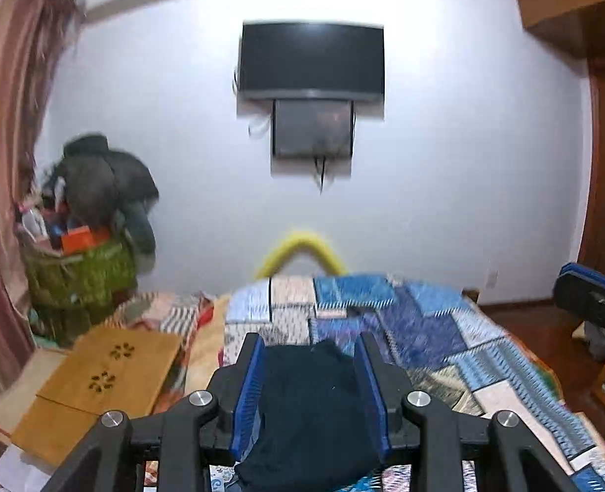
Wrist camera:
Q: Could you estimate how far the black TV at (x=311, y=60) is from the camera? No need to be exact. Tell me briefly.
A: The depth of the black TV at (x=311, y=60) is 52 inches.
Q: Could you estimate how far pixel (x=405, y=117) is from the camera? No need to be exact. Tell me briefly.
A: The depth of pixel (x=405, y=117) is 58 inches.
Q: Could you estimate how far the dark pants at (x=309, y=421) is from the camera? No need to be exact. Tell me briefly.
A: The depth of the dark pants at (x=309, y=421) is 16 inches.
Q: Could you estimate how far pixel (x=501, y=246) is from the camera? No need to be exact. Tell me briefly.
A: The depth of pixel (x=501, y=246) is 67 inches.
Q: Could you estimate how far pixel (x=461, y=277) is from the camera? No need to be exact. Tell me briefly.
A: The depth of pixel (x=461, y=277) is 69 inches.
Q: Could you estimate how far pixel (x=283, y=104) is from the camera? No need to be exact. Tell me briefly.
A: The depth of pixel (x=283, y=104) is 54 inches.
